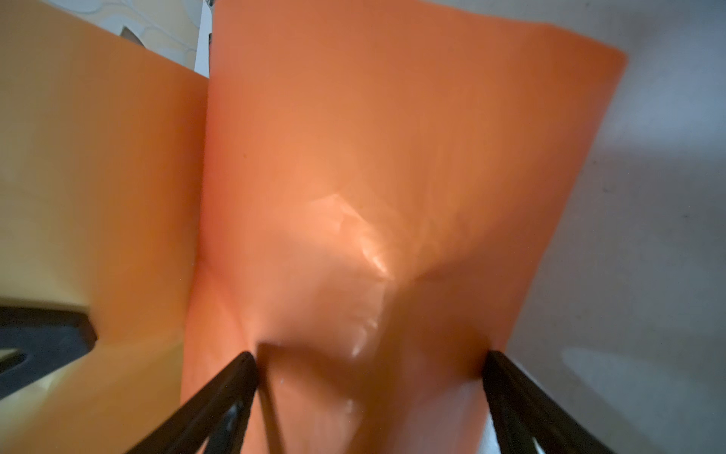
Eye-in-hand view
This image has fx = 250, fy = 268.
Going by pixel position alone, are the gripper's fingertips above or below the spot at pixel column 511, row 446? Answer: Above
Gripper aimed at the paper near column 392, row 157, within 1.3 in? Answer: Nope
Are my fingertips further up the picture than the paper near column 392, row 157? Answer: Nope
